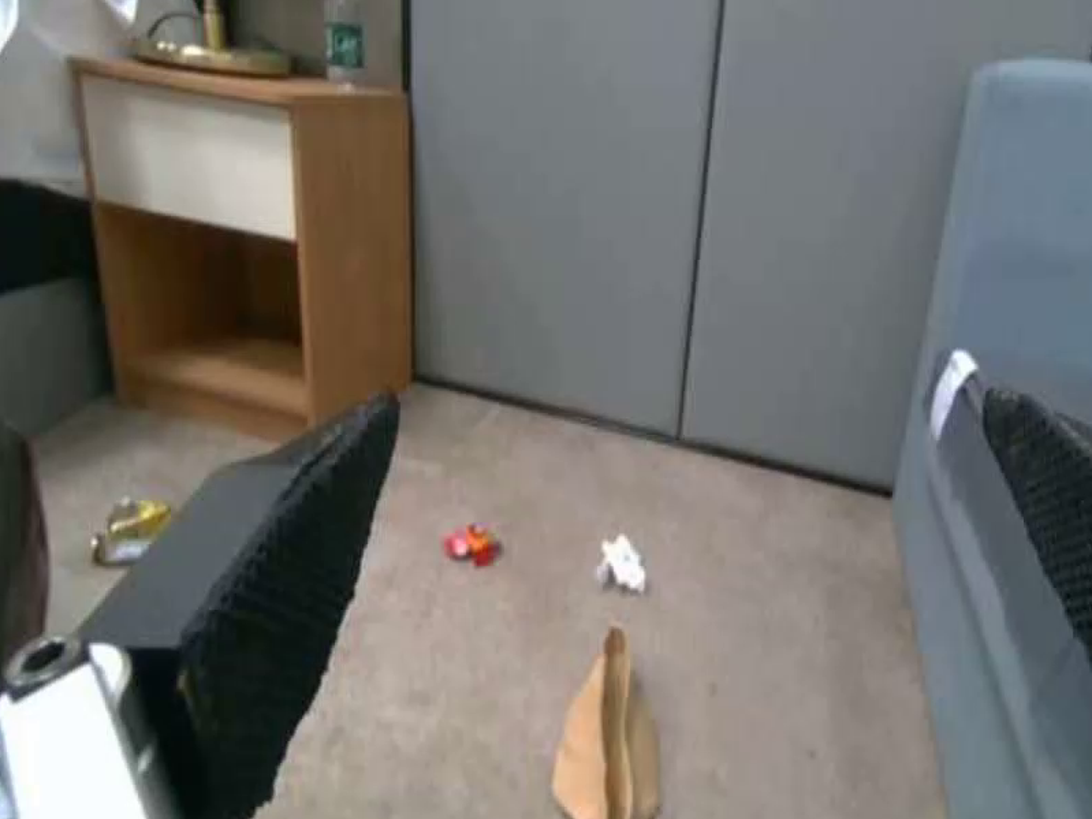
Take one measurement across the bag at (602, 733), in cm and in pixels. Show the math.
Physical size: about 9.6 cm
Opposite edges: (563, 733), (656, 733)
Size in pixels = 656 - 563 = 93 px
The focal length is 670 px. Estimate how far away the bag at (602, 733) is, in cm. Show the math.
Depth = focal length * physical size / size in pixels = 670 * 9.6 / 93 = 69.2 cm
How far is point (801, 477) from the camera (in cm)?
121.5
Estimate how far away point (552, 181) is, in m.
1.195
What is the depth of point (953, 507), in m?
0.726
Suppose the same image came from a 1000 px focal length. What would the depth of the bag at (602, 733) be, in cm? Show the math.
Depth = focal length * physical size / size in pixels = 1000 * 9.6 / 93 = 103.2 cm
